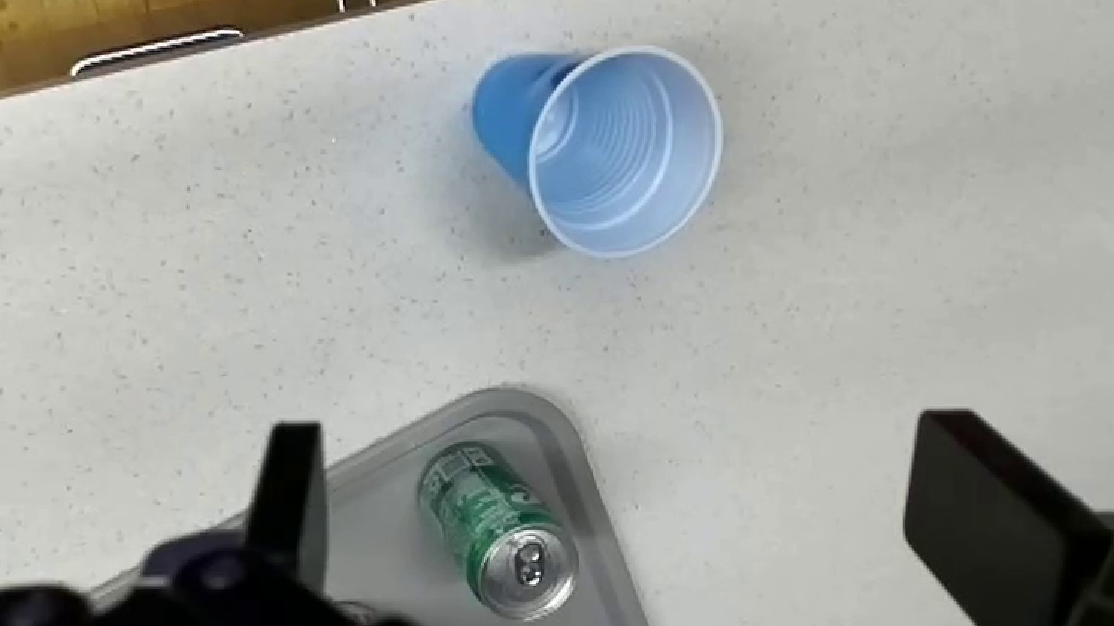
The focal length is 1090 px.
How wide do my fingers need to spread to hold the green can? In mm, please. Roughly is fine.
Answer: ~54 mm
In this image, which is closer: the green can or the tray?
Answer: the green can
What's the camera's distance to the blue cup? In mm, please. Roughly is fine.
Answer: ~545 mm
